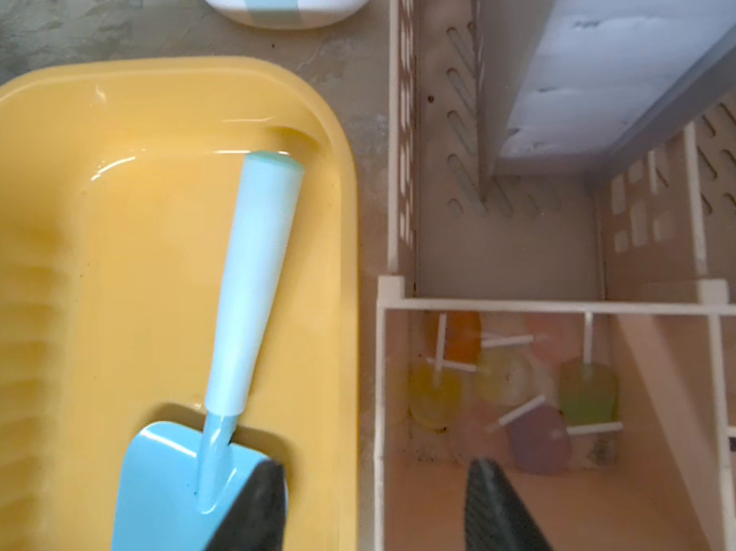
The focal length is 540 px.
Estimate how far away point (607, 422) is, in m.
0.20
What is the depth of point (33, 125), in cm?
21.9
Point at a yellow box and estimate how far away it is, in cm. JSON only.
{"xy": [88, 175], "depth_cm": 25.7}
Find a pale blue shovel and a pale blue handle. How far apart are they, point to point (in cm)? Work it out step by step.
Pale blue shovel: pixel (184, 477), depth: about 22.3 cm
Pale blue handle: pixel (274, 175), depth: about 22.0 cm
Offset across the image: about 12.3 cm
Depth offset = 22.3 - 22.0 = 0.3 cm
Distance = sqrt(offset across the image^2 + depth offset^2) = sqrt(12.3^2 + 0.3^2) = 12.3 cm
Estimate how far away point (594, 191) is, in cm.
22.7
